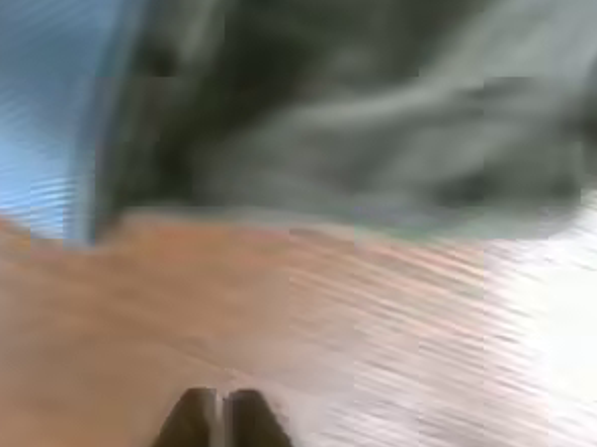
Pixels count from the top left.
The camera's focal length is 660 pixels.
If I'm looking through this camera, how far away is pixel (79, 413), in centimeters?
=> 17.2 centimeters
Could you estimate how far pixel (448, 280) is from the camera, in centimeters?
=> 13.5 centimeters
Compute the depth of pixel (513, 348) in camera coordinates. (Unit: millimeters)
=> 144 millimeters
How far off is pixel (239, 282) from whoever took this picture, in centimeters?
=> 14.1 centimeters
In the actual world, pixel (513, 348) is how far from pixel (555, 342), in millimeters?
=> 8 millimeters
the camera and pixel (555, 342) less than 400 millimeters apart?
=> yes
